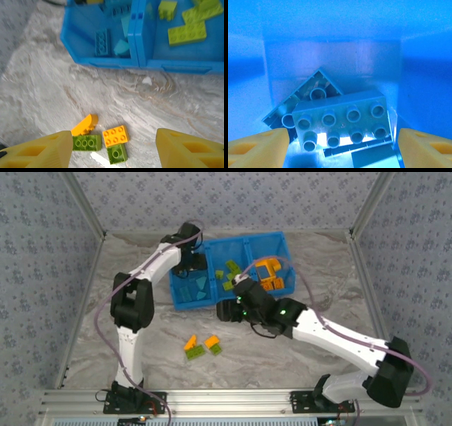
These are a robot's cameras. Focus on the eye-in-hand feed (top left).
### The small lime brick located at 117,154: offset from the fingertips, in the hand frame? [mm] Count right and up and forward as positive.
9, -166, 113

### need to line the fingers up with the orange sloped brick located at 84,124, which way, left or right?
left

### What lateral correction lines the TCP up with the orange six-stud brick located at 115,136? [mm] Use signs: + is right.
6

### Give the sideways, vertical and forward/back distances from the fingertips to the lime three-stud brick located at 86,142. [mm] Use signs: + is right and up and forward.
-54, -162, 137

